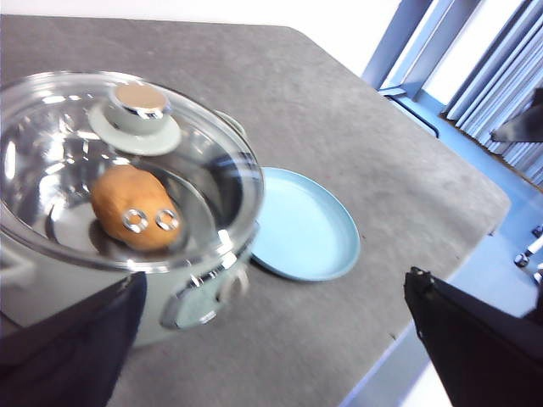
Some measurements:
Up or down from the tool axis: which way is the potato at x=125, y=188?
down
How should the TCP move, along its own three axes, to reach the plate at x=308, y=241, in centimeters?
right: 4 centimeters / down: 17 centimeters / forward: 37 centimeters
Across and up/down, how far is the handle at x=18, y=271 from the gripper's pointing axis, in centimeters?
left: 17 centimeters / down: 6 centimeters
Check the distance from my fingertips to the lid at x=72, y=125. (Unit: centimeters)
about 33 centimeters
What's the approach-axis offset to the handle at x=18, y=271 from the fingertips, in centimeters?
about 10 centimeters
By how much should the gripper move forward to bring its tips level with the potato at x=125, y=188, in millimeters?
about 229 millimeters
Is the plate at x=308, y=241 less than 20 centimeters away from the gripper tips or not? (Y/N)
N
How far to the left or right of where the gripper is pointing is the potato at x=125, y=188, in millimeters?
left: 143 millimeters
